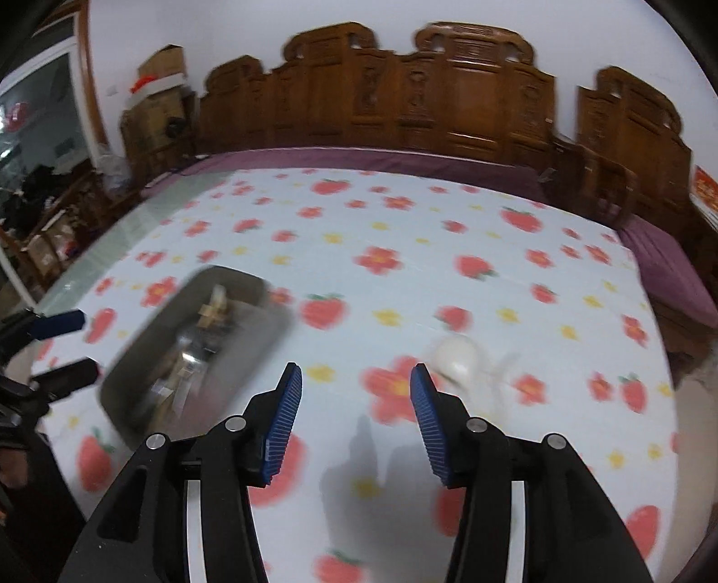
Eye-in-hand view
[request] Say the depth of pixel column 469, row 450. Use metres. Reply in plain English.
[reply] From the viewpoint of this photo, pixel column 469, row 450 is 0.064 m away.
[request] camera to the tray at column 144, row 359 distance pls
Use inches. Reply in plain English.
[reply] From the viewpoint of this photo, the tray at column 144, row 359 is 9.3 in away.
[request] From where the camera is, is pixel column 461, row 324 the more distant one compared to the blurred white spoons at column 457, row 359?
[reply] yes
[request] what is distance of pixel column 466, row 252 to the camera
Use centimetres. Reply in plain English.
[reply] From where the picture was taken, pixel column 466, row 252 is about 36.6 cm away.
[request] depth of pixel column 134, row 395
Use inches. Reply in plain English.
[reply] Pixel column 134, row 395 lies at roughly 8.7 in from the camera.
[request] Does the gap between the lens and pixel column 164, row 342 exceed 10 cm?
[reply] yes
